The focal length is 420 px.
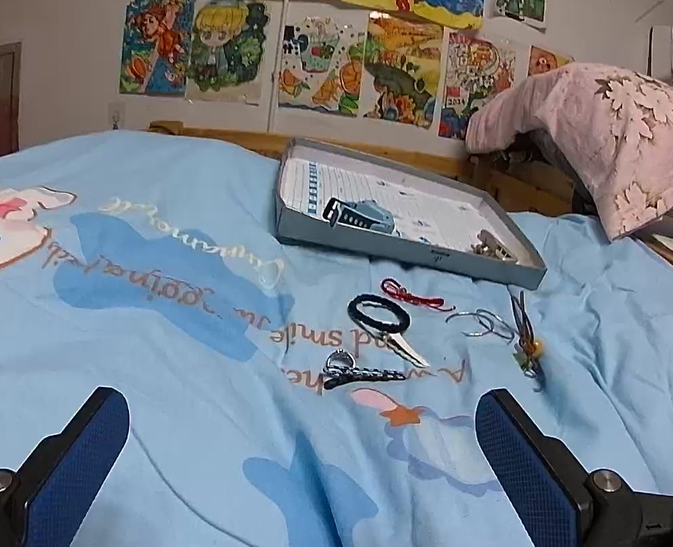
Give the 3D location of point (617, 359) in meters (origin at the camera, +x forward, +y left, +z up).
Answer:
(0.337, -0.278, -0.083)

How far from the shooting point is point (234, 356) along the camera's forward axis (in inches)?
10.07

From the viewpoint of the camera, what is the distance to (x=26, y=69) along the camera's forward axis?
111.5cm

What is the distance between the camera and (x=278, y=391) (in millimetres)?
242

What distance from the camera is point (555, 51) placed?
1.229 m

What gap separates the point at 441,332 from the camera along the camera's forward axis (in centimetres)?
34.7

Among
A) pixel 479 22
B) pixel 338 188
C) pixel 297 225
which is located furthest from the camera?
pixel 479 22

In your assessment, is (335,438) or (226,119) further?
(226,119)

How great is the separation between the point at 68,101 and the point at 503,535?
1649 mm

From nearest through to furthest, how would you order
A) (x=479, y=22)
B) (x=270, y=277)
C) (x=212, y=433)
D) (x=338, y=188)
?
(x=212, y=433)
(x=270, y=277)
(x=338, y=188)
(x=479, y=22)

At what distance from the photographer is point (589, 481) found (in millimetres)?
65

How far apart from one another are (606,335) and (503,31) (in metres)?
1.272

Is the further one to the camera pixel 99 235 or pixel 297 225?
pixel 297 225

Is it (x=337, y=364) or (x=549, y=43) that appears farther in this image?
(x=549, y=43)

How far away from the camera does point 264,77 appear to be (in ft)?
4.061

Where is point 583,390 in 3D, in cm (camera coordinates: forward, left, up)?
(29.4, -20.7, -9.6)

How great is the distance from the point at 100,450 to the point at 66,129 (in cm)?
158.6

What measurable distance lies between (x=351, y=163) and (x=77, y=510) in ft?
2.087

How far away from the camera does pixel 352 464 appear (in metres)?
0.197

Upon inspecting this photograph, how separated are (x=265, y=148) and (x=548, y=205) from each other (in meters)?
0.862

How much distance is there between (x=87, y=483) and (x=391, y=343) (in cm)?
27.1

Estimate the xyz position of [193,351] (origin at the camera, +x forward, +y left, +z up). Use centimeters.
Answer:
(24.1, 8.6, -4.8)

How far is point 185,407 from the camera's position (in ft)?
0.662
